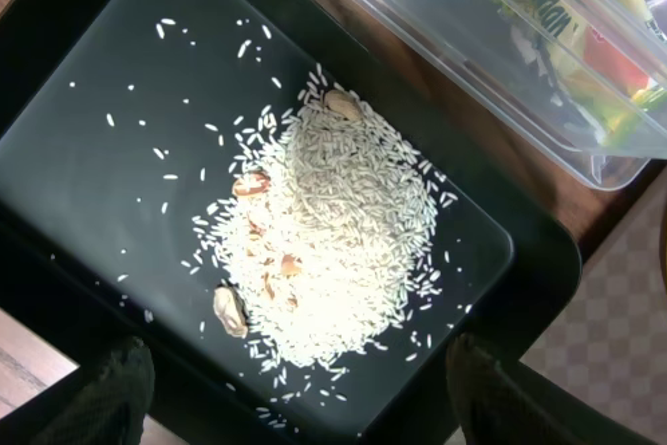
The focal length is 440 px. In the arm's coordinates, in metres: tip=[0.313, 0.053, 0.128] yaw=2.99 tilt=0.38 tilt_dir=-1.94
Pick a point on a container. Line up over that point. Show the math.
Container: pixel (539, 42)
Where the gripper would land: (272, 248)
Offset right in the picture ≈ 0.114 m
Offset up in the picture ≈ 0.097 m
Picture right, in the arm's axes = (cos(yaw), sin(yaw)) = (cos(2.99), sin(2.99)) = (-0.989, 0.151)
Picture up, in the arm's axes = (-sin(yaw), cos(yaw)) = (-0.151, -0.989)
Move = offset right * picture right + offset up * picture up = 0.114 * (-0.989, 0.151) + 0.097 * (-0.151, -0.989) = (-0.127, -0.079) m
Target = tip + move = (0.313, 0.053) + (-0.127, -0.079) = (0.186, -0.026) m
Length of the move = sqrt((-0.127)^2 + (-0.079)^2) = 0.150 m
Lined up already (within 0.02 m)? 0.150 >= 0.02, so no
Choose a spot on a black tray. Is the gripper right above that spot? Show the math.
Black tray: pixel (81, 164)
Where the gripper would land: (272, 248)
Offset right in the picture ≈ -0.097 m
Offset up in the picture ≈ 0.042 m
Picture right, in the arm's axes = (cos(yaw), sin(yaw)) = (cos(2.99), sin(2.99)) = (-0.989, 0.151)
Picture up, in the arm's axes = (-sin(yaw), cos(yaw)) = (-0.151, -0.989)
Move = offset right * picture right + offset up * picture up = -0.097 * (-0.989, 0.151) + 0.042 * (-0.151, -0.989) = (0.090, -0.056) m
Target = tip + move = (0.313, 0.053) + (0.090, -0.056) = (0.403, -0.003) m
Length of the move = sqrt(0.090^2 + (-0.056)^2) = 0.106 m
Lined up (within 0.02 m)? 0.106 >= 0.02, so no
